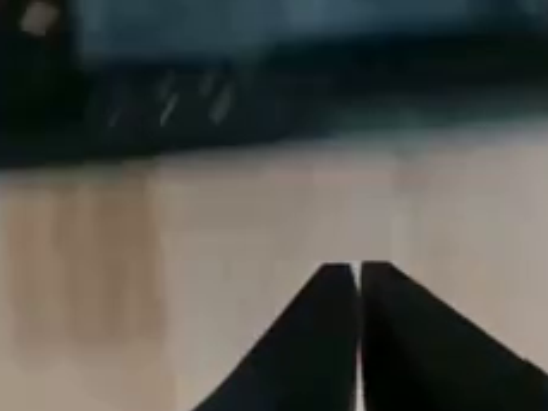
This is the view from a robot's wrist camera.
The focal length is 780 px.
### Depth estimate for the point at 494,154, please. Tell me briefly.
Looks like 14.6 cm.

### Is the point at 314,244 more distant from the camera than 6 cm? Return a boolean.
True

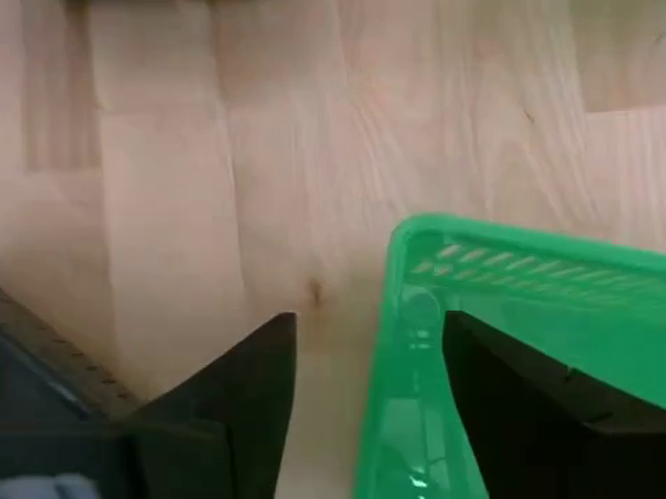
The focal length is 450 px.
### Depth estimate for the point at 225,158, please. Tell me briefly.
Looks like 16.3 cm.

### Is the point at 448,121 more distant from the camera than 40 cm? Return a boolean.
False

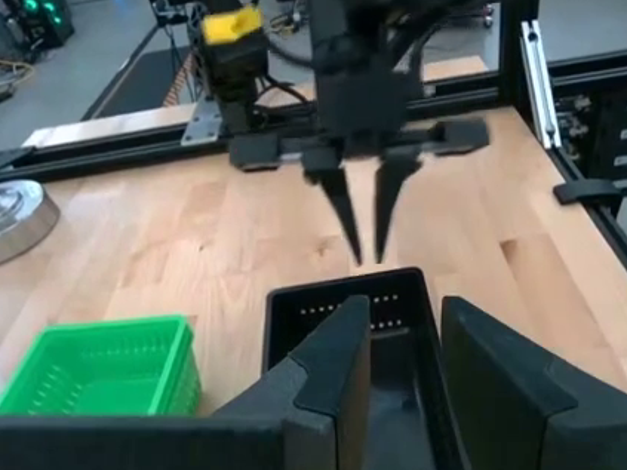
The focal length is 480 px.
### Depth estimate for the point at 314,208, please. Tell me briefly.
Looks like 52.9 cm.

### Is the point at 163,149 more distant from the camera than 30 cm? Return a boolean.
True

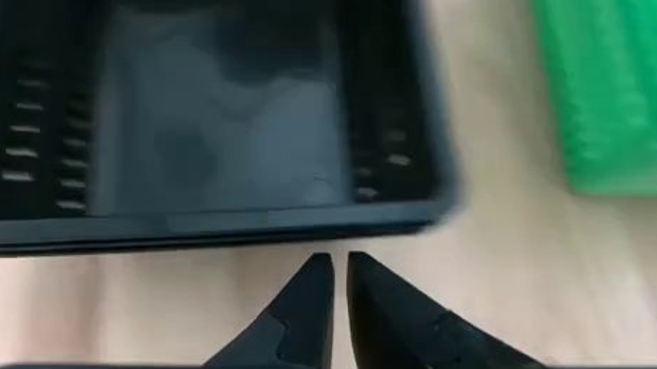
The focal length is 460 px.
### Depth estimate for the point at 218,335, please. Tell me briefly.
Looks like 14.7 cm.

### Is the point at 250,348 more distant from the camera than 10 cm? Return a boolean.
False

